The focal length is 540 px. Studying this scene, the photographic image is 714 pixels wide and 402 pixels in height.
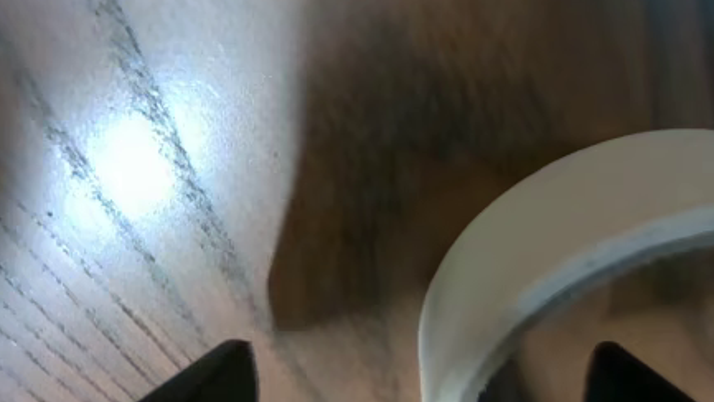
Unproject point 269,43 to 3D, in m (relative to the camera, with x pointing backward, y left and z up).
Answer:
(-0.081, 0.013, 0.024)

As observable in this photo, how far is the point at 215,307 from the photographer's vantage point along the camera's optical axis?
0.107 metres

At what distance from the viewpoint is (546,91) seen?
8.2 centimetres

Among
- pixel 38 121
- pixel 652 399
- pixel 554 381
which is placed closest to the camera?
pixel 652 399

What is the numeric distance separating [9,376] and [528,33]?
0.400 feet

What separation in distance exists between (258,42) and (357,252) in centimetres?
4.0

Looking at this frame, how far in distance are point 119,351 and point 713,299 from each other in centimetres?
12.0

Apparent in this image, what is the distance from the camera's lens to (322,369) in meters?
0.114

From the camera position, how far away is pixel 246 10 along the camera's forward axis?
0.079 meters

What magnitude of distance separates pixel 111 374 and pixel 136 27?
0.242 feet

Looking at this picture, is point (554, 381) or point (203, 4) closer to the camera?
point (203, 4)

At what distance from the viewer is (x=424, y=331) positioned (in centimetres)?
10.1

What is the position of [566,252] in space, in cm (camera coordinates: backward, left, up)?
(-6.9, -2.8, -0.7)

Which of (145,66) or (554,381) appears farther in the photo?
(554,381)

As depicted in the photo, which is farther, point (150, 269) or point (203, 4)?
point (150, 269)

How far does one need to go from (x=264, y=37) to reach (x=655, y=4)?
0.192ft

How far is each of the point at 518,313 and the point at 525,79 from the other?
0.036 metres

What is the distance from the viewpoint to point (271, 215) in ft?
0.316

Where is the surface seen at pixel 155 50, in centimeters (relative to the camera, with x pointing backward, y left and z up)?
(-8.3, 3.0, 2.3)

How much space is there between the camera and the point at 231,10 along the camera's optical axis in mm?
79

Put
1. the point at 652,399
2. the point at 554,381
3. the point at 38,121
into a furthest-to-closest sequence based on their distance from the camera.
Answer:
1. the point at 554,381
2. the point at 38,121
3. the point at 652,399

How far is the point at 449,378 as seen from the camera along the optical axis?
7.9cm

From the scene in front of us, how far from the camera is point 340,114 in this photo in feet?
0.282
